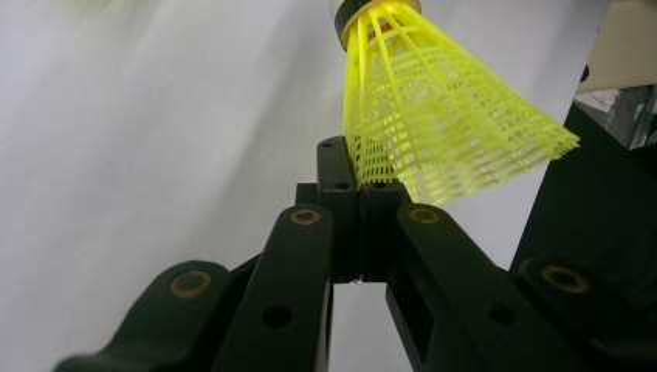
nearer the camera, the surface at (168, 138) or the surface at (53, 329): The surface at (53, 329).
nearer the camera, the surface at (104, 261) or the surface at (335, 124): The surface at (104, 261).
nearer the camera, the surface at (341, 163) or the surface at (216, 188): The surface at (341, 163).
measured depth of the surface at (78, 163): 13.0cm.
the surface at (78, 163) distance from the surface at (335, 124): 11.8cm.
